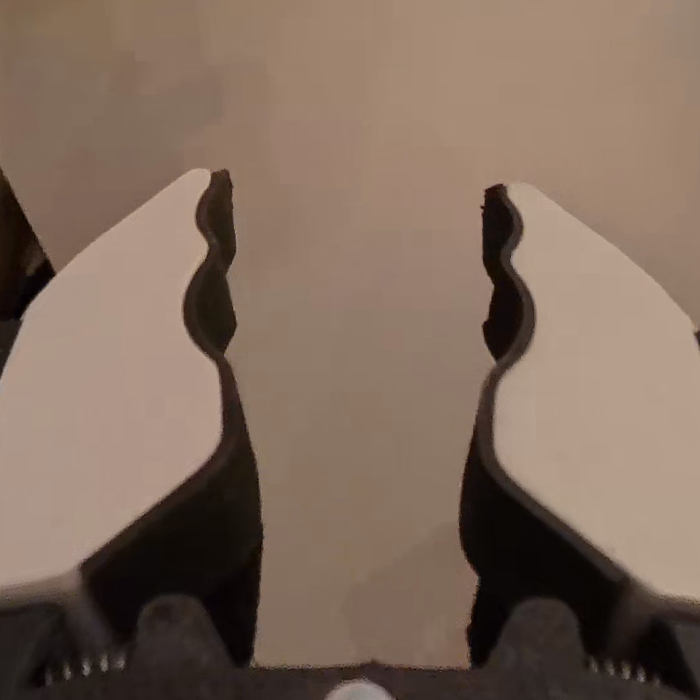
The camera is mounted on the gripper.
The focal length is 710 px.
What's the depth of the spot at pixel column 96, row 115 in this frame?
Roughly 328 mm from the viewpoint.
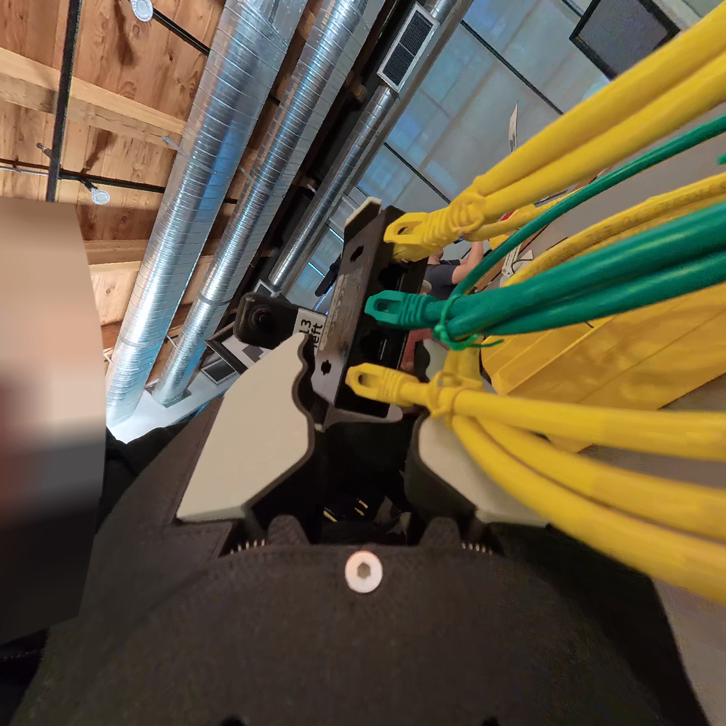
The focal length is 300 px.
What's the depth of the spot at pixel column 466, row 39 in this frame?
Roughly 3836 mm from the viewpoint.
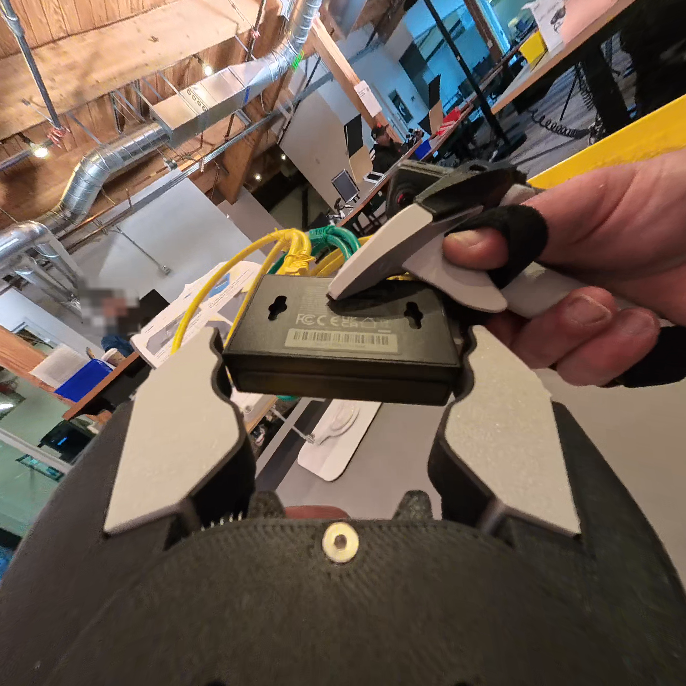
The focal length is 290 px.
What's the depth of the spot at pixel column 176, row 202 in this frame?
Roughly 4424 mm from the viewpoint.
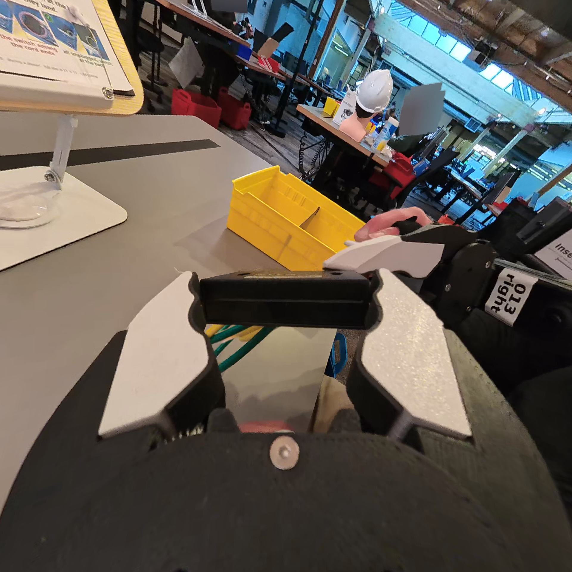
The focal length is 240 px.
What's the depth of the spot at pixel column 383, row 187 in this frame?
Roughly 2189 mm from the viewpoint.
